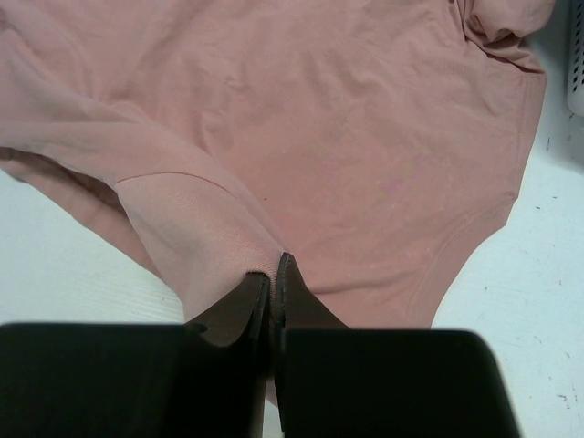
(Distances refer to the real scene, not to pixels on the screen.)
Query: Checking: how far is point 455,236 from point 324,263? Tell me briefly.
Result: Somewhere around 0.128 m.
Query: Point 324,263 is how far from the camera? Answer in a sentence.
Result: I'd say 0.319 m.
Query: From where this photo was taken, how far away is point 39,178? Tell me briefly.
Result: Somewhere near 0.311 m.
